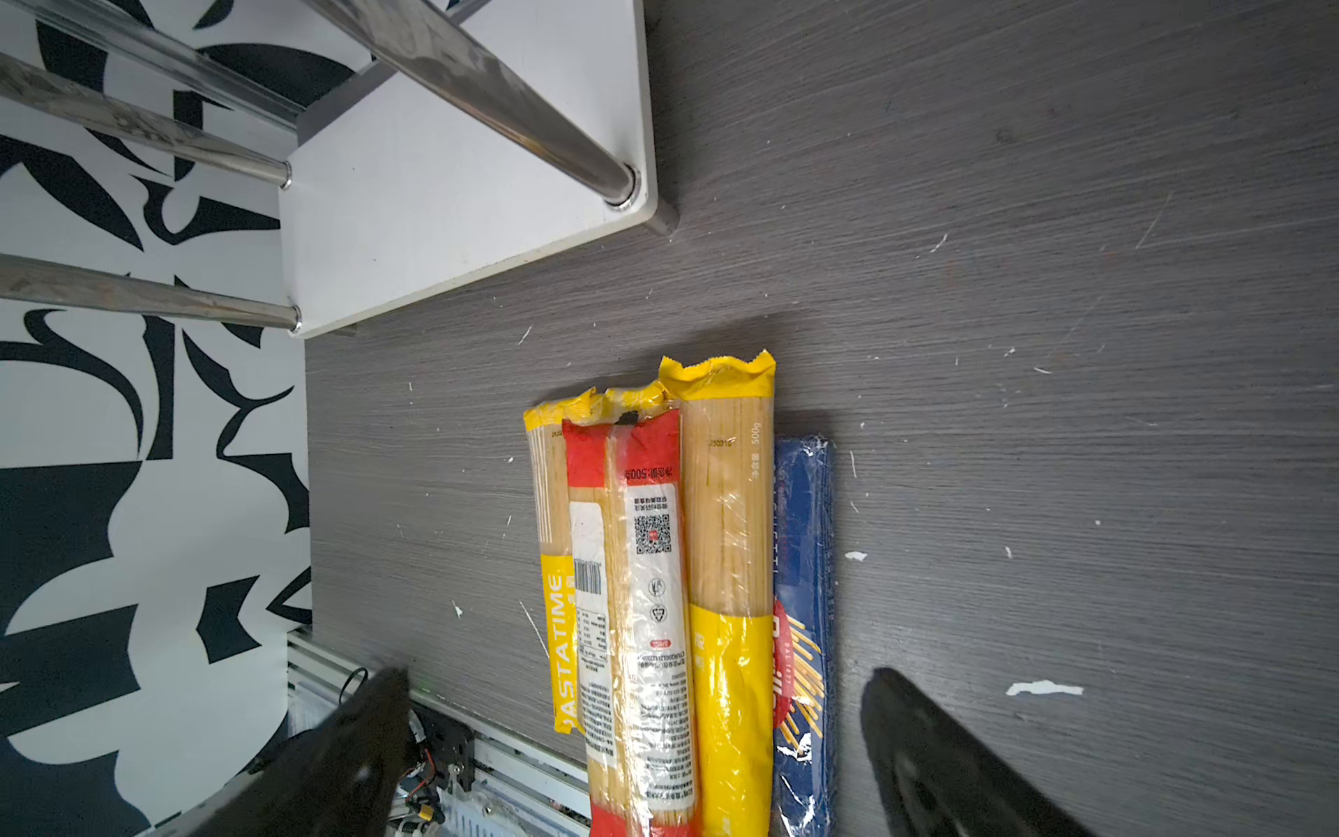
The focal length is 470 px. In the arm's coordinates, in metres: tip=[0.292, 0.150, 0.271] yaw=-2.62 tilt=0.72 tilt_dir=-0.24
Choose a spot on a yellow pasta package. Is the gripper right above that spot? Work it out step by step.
Yellow pasta package: pixel (722, 390)
Going straight down, the gripper lands at: (859, 509)
Offset right in the picture ≈ -0.074 m
Offset up in the picture ≈ 0.072 m
Picture right, in the arm's axes = (cos(yaw), sin(yaw)) = (cos(-2.62), sin(-2.62)) = (-0.867, -0.498)
Picture up, in the arm's axes = (-sin(yaw), cos(yaw)) = (0.498, -0.867)
Move = offset right * picture right + offset up * picture up = -0.074 * (-0.867, -0.498) + 0.072 * (0.498, -0.867) = (0.100, -0.026) m
Target = tip + move = (0.292, 0.150) + (0.100, -0.026) = (0.392, 0.124) m
Distance to move = sqrt(0.100^2 + (-0.026)^2) = 0.103 m
Lined up (within 0.02 m)? 0.103 >= 0.02, so no
